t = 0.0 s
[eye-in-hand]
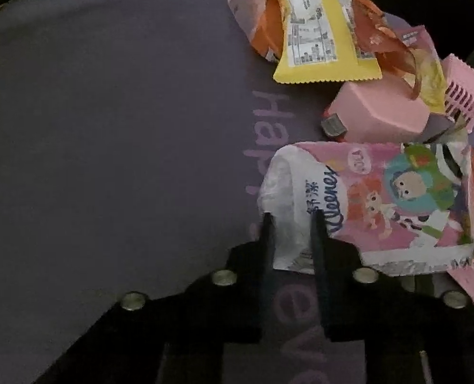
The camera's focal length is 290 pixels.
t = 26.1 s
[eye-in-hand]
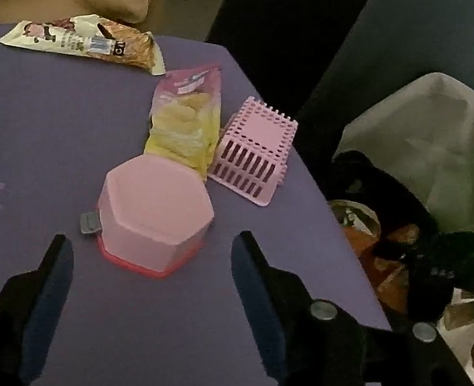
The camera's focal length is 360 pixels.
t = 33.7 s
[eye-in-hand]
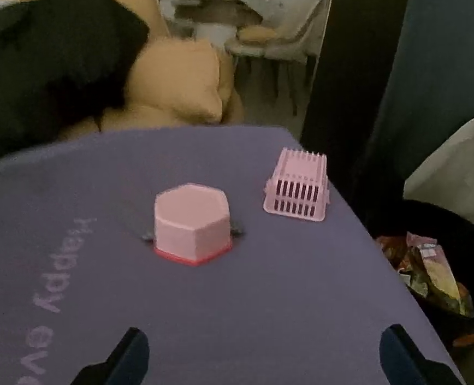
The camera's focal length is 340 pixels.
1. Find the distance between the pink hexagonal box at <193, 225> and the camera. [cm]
24.3 centimetres
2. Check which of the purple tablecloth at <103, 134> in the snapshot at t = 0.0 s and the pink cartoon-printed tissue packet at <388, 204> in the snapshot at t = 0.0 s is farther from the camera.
the purple tablecloth
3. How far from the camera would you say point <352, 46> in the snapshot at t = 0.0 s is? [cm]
15.2 centimetres
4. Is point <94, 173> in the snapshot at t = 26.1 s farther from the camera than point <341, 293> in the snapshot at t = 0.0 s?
yes
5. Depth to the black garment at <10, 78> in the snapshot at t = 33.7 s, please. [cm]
45.3 centimetres
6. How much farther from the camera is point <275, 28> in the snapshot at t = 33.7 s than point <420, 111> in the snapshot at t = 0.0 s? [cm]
206.3 centimetres
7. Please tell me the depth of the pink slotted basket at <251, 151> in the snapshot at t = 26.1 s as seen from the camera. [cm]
25.4 centimetres
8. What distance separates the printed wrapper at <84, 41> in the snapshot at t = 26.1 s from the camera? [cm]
28.1 centimetres
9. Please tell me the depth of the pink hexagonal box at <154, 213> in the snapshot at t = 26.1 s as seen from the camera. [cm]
18.7 centimetres
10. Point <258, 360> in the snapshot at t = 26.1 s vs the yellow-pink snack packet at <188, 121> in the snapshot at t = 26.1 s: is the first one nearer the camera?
yes
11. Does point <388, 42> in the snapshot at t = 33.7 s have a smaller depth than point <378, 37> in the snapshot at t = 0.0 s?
no
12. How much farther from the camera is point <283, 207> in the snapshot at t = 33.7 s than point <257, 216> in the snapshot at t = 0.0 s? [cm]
17.0 centimetres
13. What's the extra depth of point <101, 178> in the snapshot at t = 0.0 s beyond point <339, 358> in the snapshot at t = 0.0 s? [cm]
2.8 centimetres
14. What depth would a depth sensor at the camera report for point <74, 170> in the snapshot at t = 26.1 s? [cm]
22.1 centimetres
